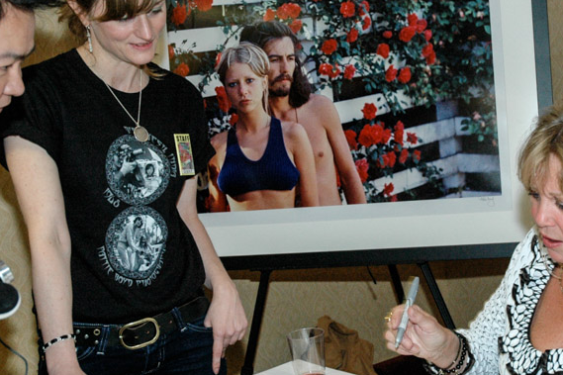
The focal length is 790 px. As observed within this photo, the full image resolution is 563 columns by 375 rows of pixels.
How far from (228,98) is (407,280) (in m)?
1.50

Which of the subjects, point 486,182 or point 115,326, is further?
point 486,182

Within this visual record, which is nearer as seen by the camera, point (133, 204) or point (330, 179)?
point (133, 204)

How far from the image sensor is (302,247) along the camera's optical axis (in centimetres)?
278

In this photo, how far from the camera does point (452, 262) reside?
13.3 ft

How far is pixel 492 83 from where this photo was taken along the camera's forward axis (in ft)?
8.58

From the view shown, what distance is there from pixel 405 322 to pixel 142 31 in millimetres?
842

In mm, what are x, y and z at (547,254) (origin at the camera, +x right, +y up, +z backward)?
(589, -148, -1707)

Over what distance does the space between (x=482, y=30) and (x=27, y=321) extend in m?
1.89

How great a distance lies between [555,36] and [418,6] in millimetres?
1365

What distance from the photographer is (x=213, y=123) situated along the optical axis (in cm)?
288

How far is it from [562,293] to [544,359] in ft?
0.56

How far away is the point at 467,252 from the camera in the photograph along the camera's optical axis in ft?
8.56

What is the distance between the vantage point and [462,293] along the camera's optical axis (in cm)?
407

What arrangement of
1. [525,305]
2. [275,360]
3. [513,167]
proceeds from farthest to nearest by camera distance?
[275,360], [513,167], [525,305]

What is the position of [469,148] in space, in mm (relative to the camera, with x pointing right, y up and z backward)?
(640, 132, -2661)

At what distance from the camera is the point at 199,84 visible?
9.47ft

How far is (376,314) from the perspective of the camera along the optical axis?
395 centimetres

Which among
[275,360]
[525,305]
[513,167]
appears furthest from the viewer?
[275,360]

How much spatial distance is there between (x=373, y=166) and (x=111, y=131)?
118 cm

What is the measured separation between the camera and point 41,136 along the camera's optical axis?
1.70 meters

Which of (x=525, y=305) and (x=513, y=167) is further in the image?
(x=513, y=167)

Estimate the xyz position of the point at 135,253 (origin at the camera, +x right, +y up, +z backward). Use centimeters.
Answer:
(-33, -15, -179)
